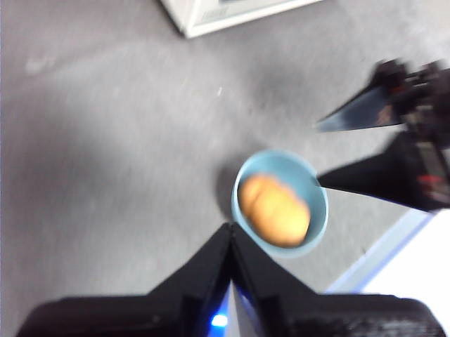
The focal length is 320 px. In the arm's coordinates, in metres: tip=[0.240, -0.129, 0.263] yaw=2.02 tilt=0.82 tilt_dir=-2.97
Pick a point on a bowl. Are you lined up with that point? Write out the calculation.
Bowl: at (309, 176)
Where the gripper would land if lowered vertically: (164, 289)
Offset right in the image ≈ 0.162 m
Offset up in the image ≈ 0.131 m
Image right, in the arm's axes = (cos(yaw), sin(yaw)) = (cos(2.02), sin(2.02)) = (-0.434, 0.901)
Image up, in the arm's axes = (-sin(yaw), cos(yaw)) = (-0.901, -0.434)
Move = offset right × image right + offset up × image up = 0.162 × (-0.434, 0.901) + 0.131 × (-0.901, -0.434) = (-0.188, 0.089) m
Target = tip + move = (0.240, -0.129) + (-0.188, 0.089) = (0.052, -0.040) m
Length of the move = √((-0.188)² + 0.089²) = 0.208 m
Lined up (within 0.02 m)? 0.208 ≥ 0.02, so no
